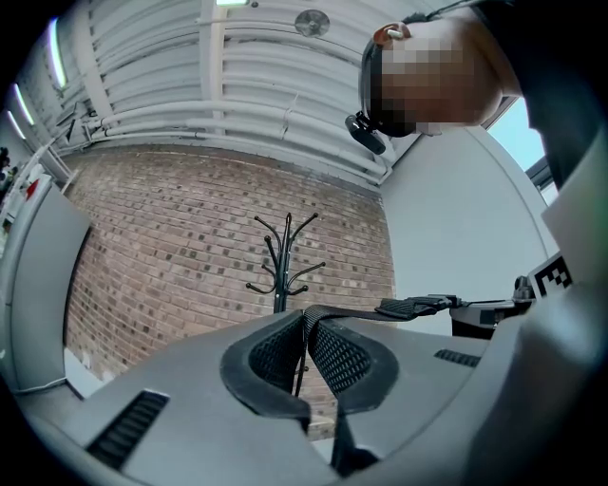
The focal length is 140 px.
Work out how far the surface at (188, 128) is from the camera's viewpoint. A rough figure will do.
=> 908 mm.
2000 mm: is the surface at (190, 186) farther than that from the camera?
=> No.
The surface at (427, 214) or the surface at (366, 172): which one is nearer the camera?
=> The surface at (427, 214).
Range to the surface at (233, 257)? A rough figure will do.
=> 814 mm.
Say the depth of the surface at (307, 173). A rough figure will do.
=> 1280 mm.
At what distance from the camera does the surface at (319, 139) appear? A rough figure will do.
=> 1085 mm.
